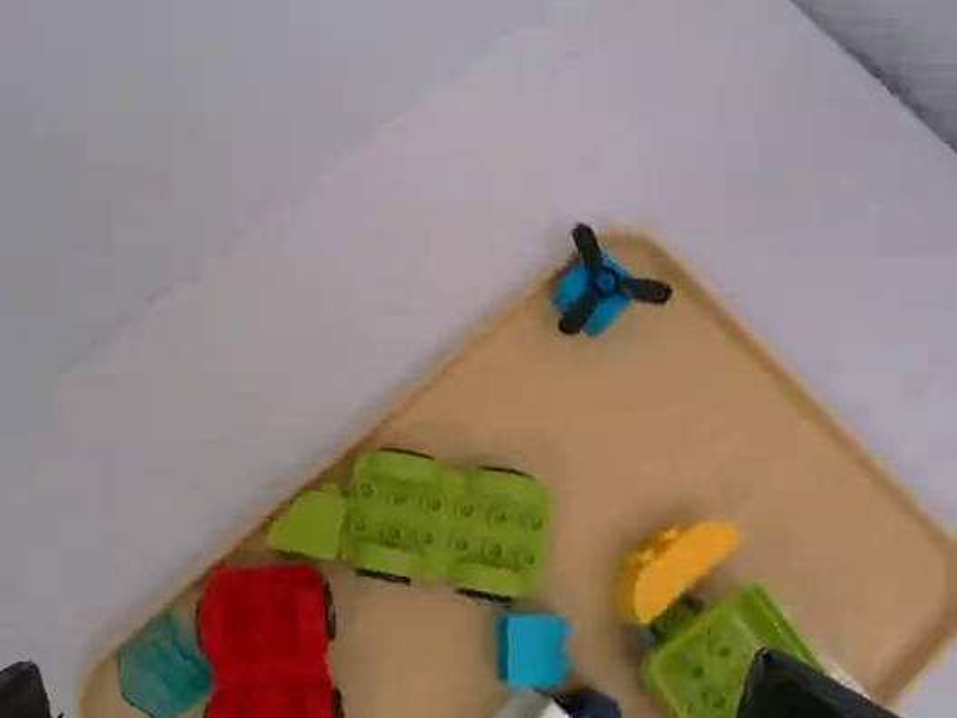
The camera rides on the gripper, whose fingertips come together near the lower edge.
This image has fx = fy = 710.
the green tub block at (x=725, y=664) lateral side vs the fingertips ... Right.
gripper lateral delta to the yellow rounded block at (x=676, y=568) ... Right 5 in.
gripper approach distance the green tub block at (x=725, y=664) ... 7 in.
the yellow rounded block at (x=676, y=568) forward separation from the jaw tips along the gripper's pointing direction ... 8 in.
